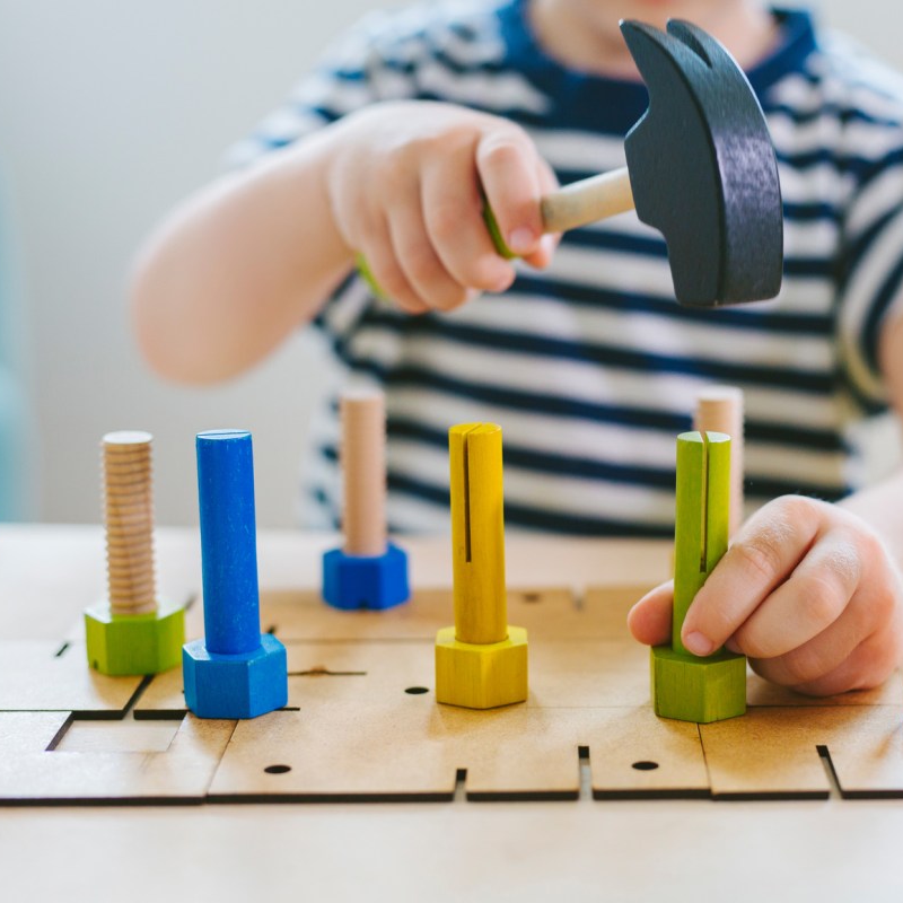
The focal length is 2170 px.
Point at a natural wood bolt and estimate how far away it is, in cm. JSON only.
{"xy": [128, 522], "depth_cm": 68.9}
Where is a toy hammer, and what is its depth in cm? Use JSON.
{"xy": [689, 174], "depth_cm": 59.1}
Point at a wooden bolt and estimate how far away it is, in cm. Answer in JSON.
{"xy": [478, 532], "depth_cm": 65.7}
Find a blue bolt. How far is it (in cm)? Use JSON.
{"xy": [229, 592], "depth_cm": 64.9}
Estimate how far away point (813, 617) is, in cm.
63.4
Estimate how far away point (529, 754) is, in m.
0.620
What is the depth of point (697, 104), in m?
0.582
